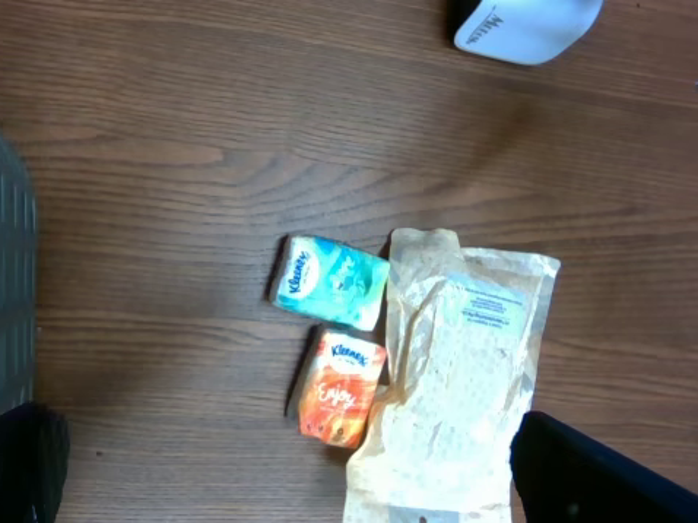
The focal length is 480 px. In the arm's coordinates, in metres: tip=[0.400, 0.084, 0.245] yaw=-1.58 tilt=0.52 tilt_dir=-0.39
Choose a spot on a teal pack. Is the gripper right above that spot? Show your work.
Teal pack: at (330, 282)
Where the gripper would land: (212, 317)
Error right in the picture ≈ 0.079 m
Error up in the picture ≈ 0.027 m
Picture right, in the arm's axes = (cos(yaw), sin(yaw)) = (cos(-1.58), sin(-1.58)) = (-0.009, -1.000)
Picture up, in the arm's axes = (-sin(yaw), cos(yaw)) = (1.000, -0.009)
Move = error right × picture right + error up × picture up = 0.079 × (-0.009, -1.000) + 0.027 × (1.000, -0.009) = (0.026, -0.079) m
Target = tip + move = (0.400, 0.084) + (0.026, -0.079) = (0.426, 0.005) m
Distance to move = √(0.026² + (-0.079)²) = 0.083 m
Lined up (within 0.02 m)? 0.083 ≥ 0.02, so no
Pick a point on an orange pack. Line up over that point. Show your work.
Orange pack: at (333, 393)
Where the gripper would land: (212, 317)
Error right in the picture ≈ 0.082 m
Error up in the picture ≈ -0.051 m
Picture right, in the arm's axes = (cos(yaw), sin(yaw)) = (cos(-1.58), sin(-1.58)) = (-0.009, -1.000)
Picture up, in the arm's axes = (-sin(yaw), cos(yaw)) = (1.000, -0.009)
Move = error right × picture right + error up × picture up = 0.082 × (-0.009, -1.000) + (-0.051) × (1.000, -0.009) = (-0.052, -0.082) m
Target = tip + move = (0.400, 0.084) + (-0.052, -0.082) = (0.348, 0.002) m
Distance to move = √((-0.052)² + (-0.082)²) = 0.097 m
Lined up already (within 0.02 m)? 0.097 ≥ 0.02, so no
